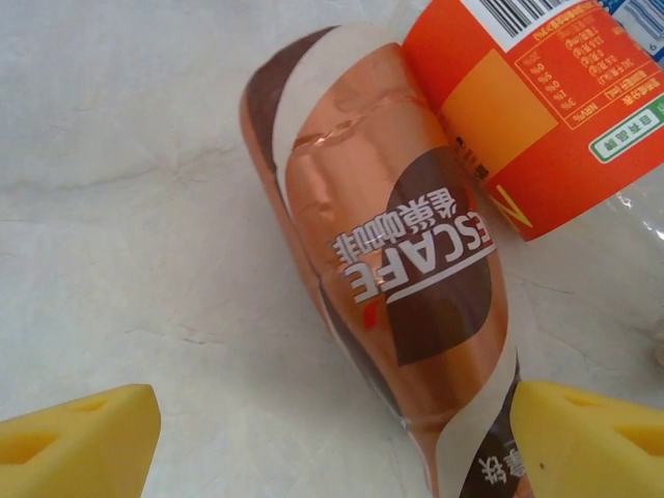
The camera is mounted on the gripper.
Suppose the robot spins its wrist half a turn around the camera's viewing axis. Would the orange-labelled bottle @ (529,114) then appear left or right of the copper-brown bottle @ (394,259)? Left
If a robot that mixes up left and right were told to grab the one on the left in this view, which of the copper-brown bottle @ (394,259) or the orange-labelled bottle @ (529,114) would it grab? The orange-labelled bottle
